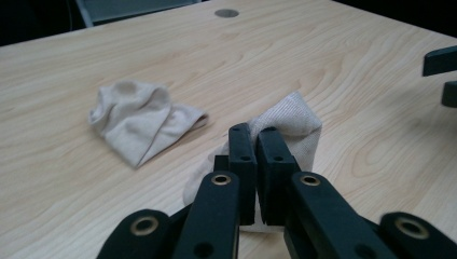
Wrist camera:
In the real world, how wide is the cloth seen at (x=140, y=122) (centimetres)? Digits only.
8.3
